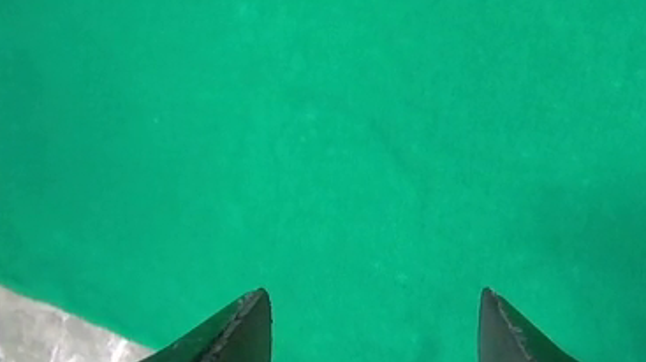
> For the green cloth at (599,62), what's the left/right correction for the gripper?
61mm to the right
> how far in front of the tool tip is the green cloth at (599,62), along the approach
77mm
